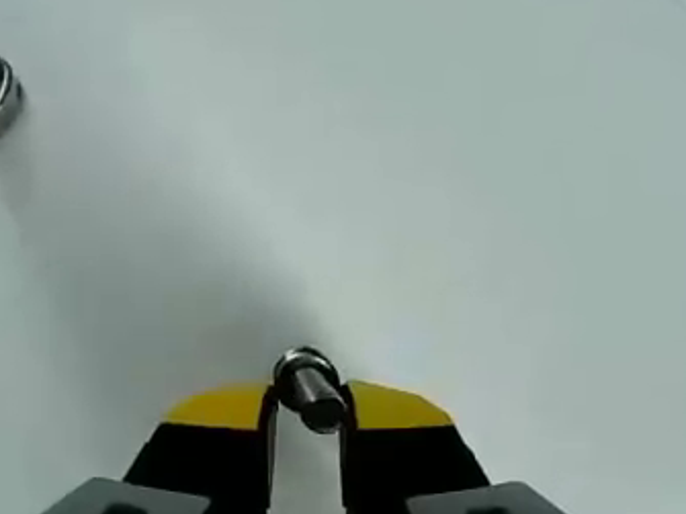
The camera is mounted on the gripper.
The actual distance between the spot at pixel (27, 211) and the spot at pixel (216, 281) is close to 8.2 cm.
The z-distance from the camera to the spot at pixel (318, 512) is 13.9 cm.
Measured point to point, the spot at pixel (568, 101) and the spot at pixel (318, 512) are 20.7 cm apart.
